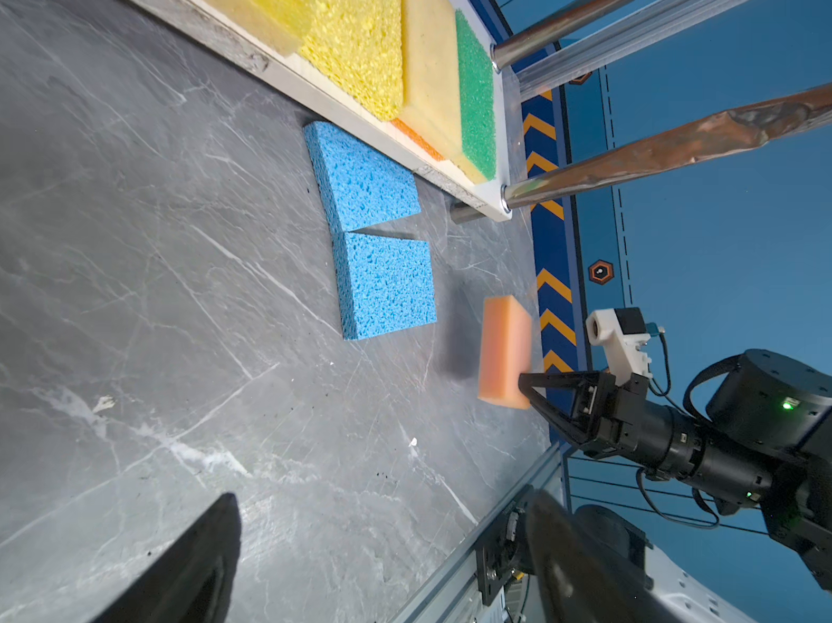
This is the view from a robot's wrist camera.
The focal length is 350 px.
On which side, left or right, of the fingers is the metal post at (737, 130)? right
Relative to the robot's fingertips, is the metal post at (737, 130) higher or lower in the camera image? higher
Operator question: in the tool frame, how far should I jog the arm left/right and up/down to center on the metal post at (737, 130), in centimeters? right 29 cm; up 8 cm
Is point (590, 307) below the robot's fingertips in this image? no
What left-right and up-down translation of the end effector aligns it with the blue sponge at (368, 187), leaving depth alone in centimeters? left 1 cm; up 4 cm
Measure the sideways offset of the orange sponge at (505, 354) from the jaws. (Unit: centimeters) right 13 cm
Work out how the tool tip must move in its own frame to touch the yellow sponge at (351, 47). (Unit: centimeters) left 1 cm; up 12 cm; forward 16 cm
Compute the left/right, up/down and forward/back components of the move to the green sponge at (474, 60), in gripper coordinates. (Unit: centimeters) right 8 cm; up 13 cm; forward 30 cm
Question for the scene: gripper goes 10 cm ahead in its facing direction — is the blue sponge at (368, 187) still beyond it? yes
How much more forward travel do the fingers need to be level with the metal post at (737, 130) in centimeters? ~25 cm
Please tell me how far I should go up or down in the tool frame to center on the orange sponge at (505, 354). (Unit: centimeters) down 12 cm
